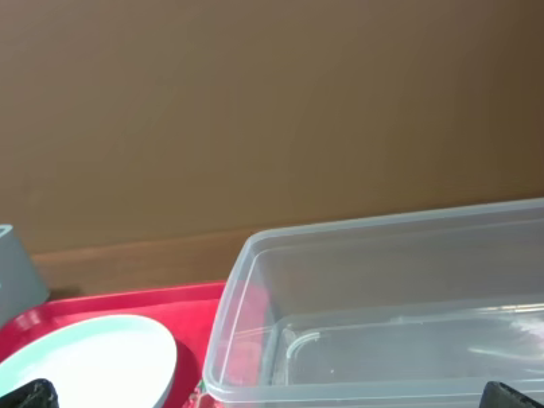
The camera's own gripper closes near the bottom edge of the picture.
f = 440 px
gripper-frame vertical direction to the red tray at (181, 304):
down
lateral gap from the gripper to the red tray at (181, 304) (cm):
left 9.7
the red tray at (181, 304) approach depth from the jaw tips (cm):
33.1
